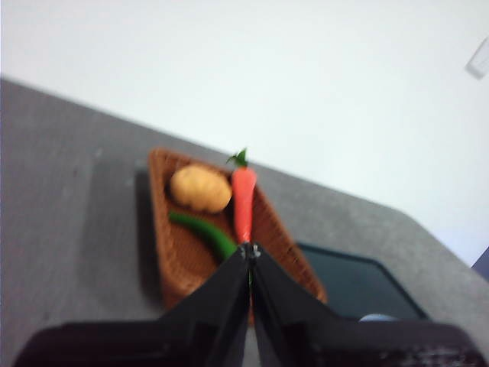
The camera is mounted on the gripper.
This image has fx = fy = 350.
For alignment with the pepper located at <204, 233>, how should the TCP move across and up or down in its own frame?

Left by 60mm / down by 146mm

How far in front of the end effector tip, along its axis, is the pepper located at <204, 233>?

~285mm

